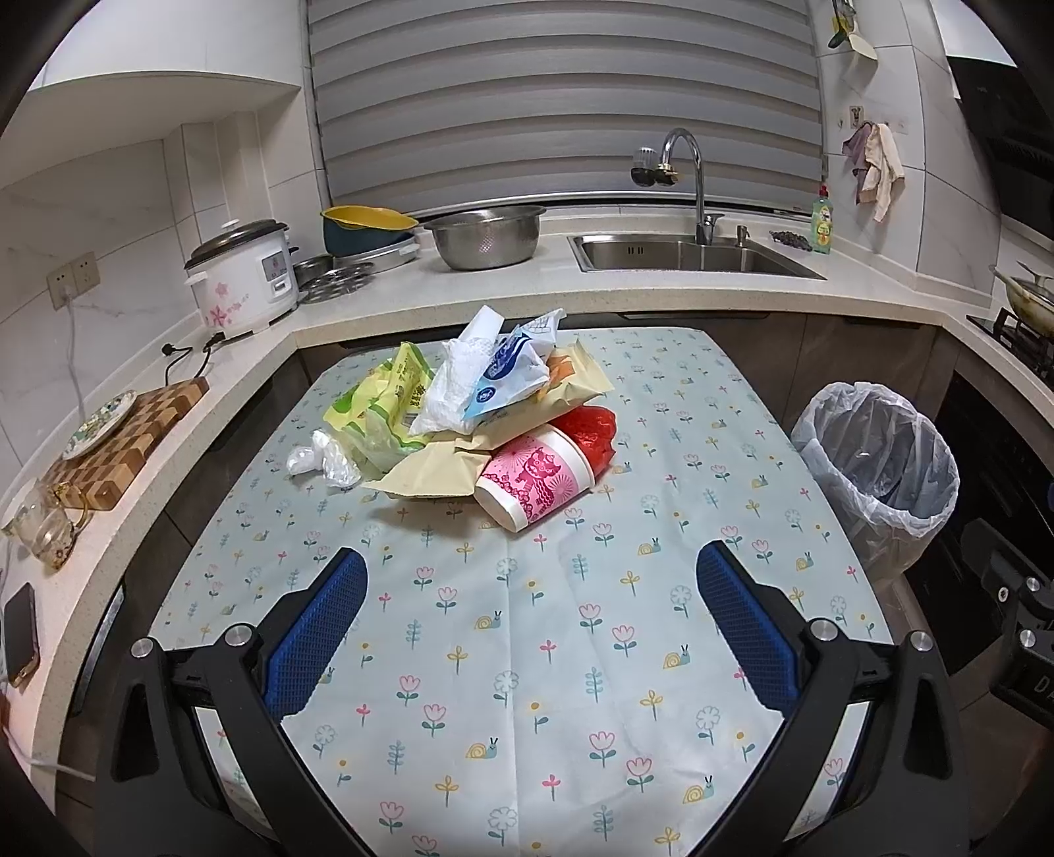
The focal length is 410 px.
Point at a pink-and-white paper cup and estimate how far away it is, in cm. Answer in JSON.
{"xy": [539, 468], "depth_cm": 33.3}
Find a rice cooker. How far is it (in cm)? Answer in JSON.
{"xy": [239, 275], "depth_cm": 62.0}
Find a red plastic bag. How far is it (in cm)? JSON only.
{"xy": [591, 426], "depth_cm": 36.5}
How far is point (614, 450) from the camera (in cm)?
37.7
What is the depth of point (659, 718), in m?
0.194
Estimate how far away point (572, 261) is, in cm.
80.6
